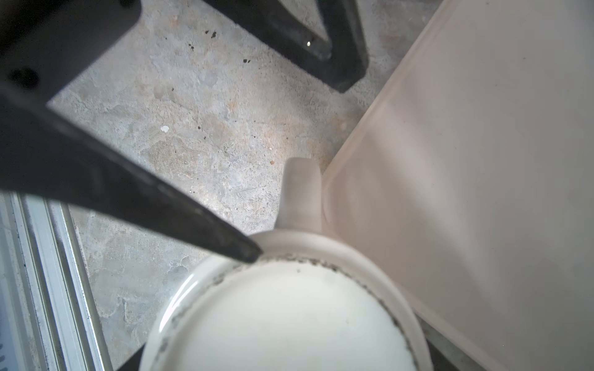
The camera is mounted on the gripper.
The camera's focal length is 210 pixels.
Give the depth of the tray near <482, 160> relative to the camera. (in mm)
Answer: 171
I'd like the distance from the camera to the spot at pixel <394, 180>. (in mm)
Answer: 180
The spot at pixel <483, 169> or the bench near <193, 129>: which one is nearer the camera?
Answer: spot at pixel <483, 169>
closer to camera: the spot at pixel <445, 57> or the spot at pixel <122, 83>?
Answer: spot at pixel <445, 57>
Please tell me the depth of the spot at pixel <85, 240> as seen from the camera. (in mm)
Answer: 219
Where along the depth axis is the spot at pixel <503, 44>, counting from the camera? (in mm)
Answer: 180
need distance the tray near <482, 160> to the bench near <193, 129>
(in mm)
Answer: 266
Quick check: how far is the spot at pixel <122, 83> from the spot at pixel <85, 240>? (in mm)
Answer: 166
